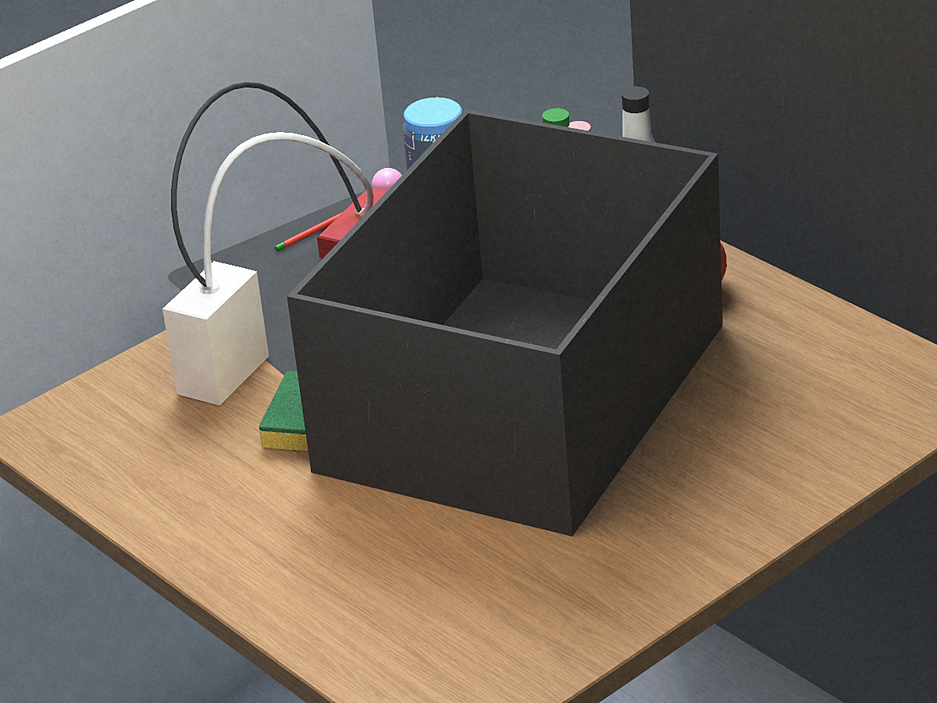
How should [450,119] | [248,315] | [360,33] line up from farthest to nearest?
[360,33]
[450,119]
[248,315]

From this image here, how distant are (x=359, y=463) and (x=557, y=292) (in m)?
0.40

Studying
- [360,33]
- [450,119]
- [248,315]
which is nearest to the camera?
[248,315]

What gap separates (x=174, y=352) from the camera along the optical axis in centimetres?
287.2

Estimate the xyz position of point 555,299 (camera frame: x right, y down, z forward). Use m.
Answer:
(0.098, -0.059, 3.003)

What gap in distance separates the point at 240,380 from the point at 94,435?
17.1cm

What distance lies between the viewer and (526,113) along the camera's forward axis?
5.10 metres

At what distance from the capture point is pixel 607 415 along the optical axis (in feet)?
8.77

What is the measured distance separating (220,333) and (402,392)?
0.957 feet

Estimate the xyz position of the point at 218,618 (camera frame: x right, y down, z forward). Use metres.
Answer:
(-0.244, 0.260, 2.589)

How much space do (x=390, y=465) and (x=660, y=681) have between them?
113.0 cm

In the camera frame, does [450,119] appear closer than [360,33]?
Yes

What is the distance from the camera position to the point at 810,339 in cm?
290.4

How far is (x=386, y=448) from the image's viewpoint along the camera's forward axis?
270.2 centimetres

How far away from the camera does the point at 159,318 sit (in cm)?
340.3

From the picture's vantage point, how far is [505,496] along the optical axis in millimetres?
2662

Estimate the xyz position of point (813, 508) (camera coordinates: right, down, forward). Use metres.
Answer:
(0.345, 0.157, 2.659)

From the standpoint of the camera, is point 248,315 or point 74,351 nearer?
point 248,315

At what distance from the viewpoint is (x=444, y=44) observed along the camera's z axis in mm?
5360

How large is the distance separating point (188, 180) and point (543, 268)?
57.0cm

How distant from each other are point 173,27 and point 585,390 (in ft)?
2.95

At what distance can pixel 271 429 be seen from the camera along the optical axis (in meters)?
2.79

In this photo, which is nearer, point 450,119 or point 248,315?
point 248,315
